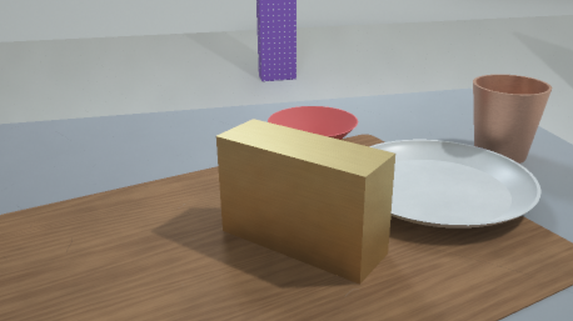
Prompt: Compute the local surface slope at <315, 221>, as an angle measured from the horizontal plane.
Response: 90 deg

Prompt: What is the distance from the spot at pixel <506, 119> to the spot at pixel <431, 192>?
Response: 0.126m

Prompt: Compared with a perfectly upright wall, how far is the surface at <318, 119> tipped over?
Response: 43 deg

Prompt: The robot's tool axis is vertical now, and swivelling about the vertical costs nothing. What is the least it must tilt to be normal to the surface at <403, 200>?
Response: 0 deg

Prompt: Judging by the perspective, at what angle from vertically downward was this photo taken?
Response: 66 deg

